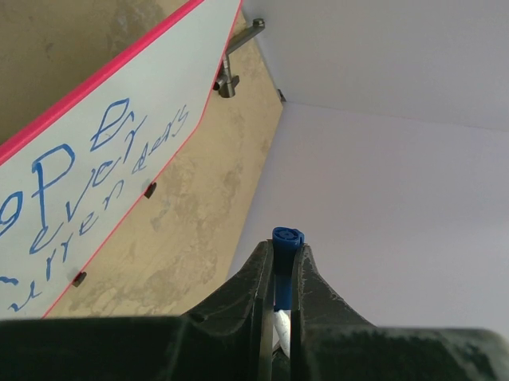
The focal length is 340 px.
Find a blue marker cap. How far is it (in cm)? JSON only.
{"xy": [287, 237], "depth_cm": 13.7}
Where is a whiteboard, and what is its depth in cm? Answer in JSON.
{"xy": [50, 193], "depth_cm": 23.5}
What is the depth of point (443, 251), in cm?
82.0
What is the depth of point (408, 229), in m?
0.854
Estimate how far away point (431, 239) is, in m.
0.835
